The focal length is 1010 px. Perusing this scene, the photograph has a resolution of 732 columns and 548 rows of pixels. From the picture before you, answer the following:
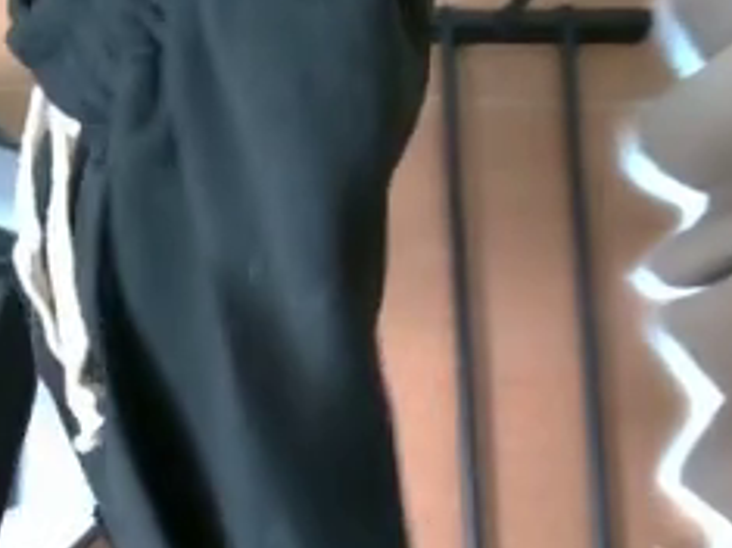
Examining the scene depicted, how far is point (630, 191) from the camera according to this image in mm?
1361

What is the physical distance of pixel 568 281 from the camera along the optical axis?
132.1 cm

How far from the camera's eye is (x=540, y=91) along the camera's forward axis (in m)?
1.372

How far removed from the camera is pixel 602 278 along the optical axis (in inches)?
52.31

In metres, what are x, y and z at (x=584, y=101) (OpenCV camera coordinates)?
(0.290, -0.227, 1.378)

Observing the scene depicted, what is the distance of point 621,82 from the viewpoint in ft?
4.566

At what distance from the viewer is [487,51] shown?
137.2cm

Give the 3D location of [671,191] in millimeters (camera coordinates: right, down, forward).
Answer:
(402, -106, 1355)

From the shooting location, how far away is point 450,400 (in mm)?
1264

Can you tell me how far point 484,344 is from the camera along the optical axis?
1286 millimetres

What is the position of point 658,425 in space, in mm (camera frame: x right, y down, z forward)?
(378, 197, 1297)

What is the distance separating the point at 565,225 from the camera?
4.387ft
